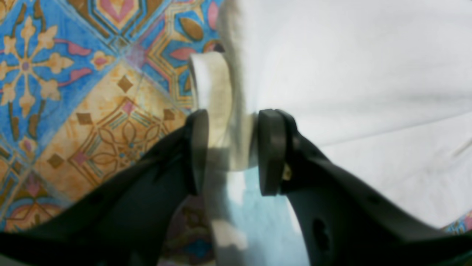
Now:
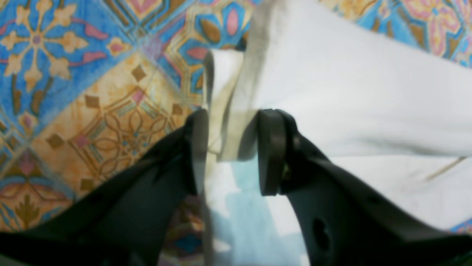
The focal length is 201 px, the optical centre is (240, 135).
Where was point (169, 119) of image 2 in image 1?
[162, 125]
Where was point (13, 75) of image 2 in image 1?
[9, 103]
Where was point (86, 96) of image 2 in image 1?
[78, 114]
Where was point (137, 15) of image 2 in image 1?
[116, 25]
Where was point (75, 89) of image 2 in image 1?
[66, 108]
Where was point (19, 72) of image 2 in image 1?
[14, 99]
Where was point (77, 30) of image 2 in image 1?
[61, 50]
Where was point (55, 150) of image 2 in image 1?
[56, 169]
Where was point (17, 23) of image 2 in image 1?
[6, 52]
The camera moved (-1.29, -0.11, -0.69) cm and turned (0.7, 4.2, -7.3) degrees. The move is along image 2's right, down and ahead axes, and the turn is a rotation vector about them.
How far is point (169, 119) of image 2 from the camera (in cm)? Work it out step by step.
In image 1: (162, 125)
Lens distortion: small
Without the rotation = (162, 125) rotated by (-0.7, -4.2, 7.3) degrees = (146, 116)
Parallax in x = 146 - 169 = -23 px
Pixels from centre = 146 - 240 = -94 px
Depth = (focal length * move right - pixels from centre * move ahead) / parallax = (201 * (-1.29) - (-94) * (-0.69)) / (-23) = (-259.29 - 64.86) / (-23) = -324.15 / (-23) = 14.1 cm
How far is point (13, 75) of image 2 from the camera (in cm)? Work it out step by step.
In image 1: (9, 103)
Lens distortion: too large to triangulate
Estimated depth ≈ 12.4 cm
